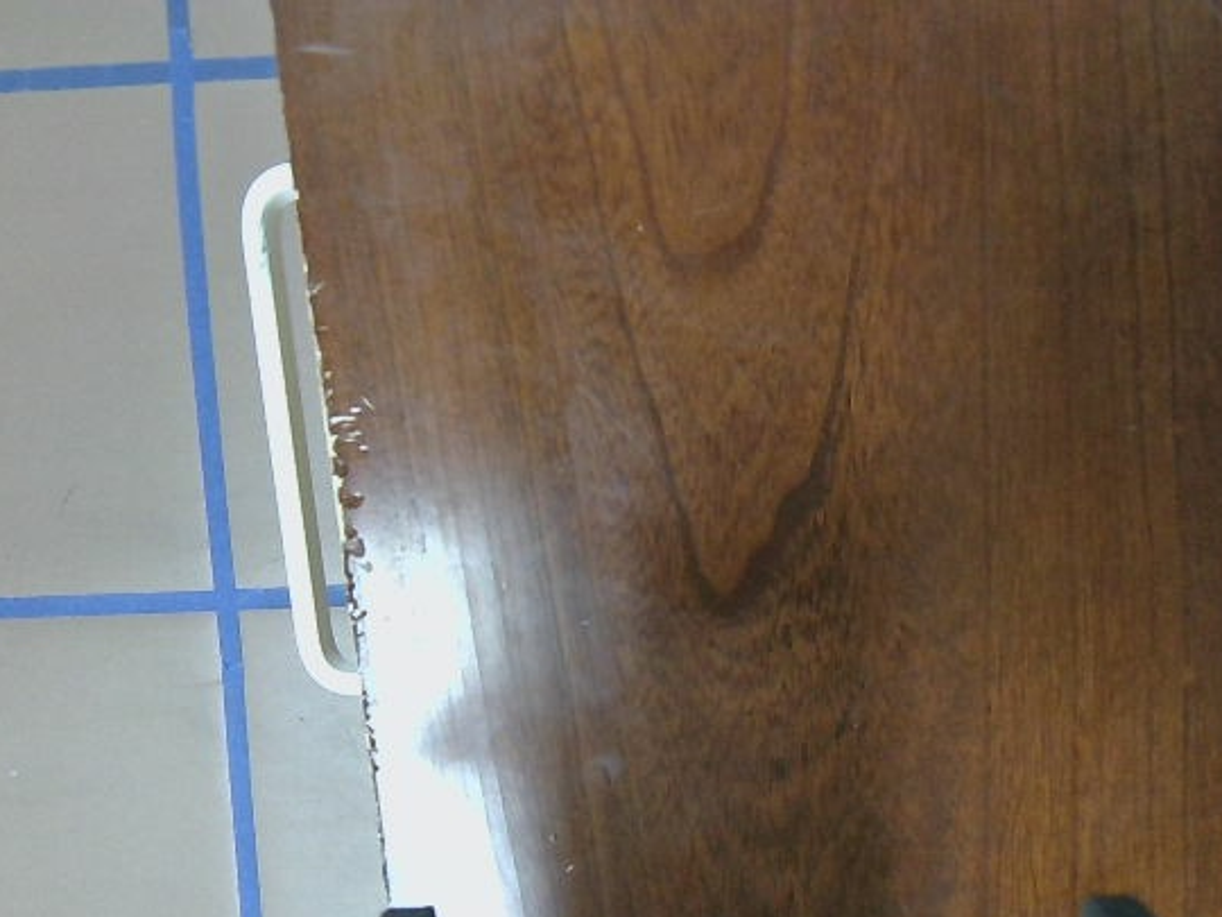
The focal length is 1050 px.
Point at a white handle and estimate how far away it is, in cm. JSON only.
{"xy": [270, 198], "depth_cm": 32.5}
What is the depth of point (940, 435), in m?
0.277
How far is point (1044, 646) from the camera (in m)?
0.282
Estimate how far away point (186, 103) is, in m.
0.477
